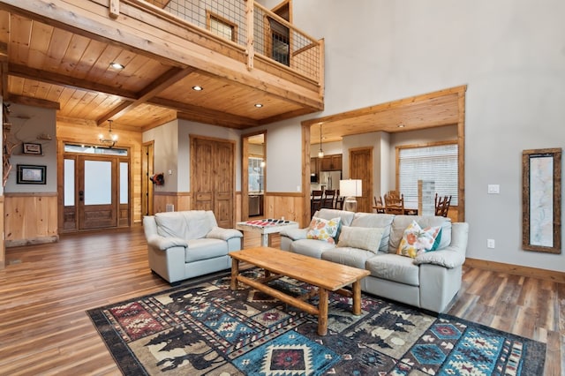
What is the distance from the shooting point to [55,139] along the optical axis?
602cm

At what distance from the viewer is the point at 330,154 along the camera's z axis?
10.3m

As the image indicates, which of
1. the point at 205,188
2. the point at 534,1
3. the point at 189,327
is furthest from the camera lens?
the point at 205,188

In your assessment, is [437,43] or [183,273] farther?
[437,43]

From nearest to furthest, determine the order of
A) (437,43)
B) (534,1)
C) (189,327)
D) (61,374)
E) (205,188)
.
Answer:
(61,374), (189,327), (534,1), (437,43), (205,188)

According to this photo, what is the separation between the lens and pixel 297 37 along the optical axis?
257 inches

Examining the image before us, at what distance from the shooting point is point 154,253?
367 centimetres

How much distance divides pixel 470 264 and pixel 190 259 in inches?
155

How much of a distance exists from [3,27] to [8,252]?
3.94m

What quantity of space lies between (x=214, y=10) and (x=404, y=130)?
19.5ft

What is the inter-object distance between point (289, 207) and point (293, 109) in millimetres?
2173

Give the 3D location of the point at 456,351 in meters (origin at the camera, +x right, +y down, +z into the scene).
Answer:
(1.26, 1.19, 2.06)

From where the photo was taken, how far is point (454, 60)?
13.9 ft

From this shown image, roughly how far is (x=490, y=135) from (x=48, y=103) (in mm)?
7924

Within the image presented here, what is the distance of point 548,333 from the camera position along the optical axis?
7.58 ft

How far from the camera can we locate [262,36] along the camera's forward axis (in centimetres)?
763

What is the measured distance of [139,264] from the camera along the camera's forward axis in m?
4.30

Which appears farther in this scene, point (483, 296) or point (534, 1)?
point (534, 1)

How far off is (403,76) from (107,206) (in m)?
7.83

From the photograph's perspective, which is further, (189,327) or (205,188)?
(205,188)

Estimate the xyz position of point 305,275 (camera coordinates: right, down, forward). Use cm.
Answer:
(20, 76, 246)

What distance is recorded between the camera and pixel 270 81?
4.79 m

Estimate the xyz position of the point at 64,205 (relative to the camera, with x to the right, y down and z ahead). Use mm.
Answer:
(-5461, 432, 7156)
